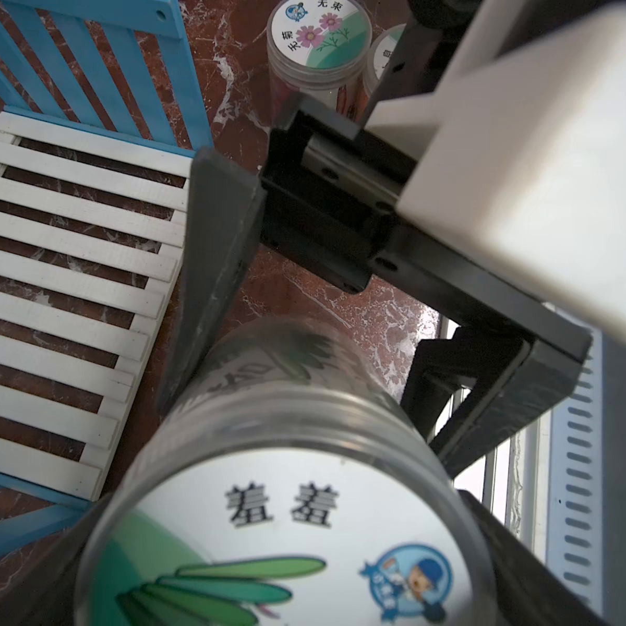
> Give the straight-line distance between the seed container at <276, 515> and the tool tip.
37 mm
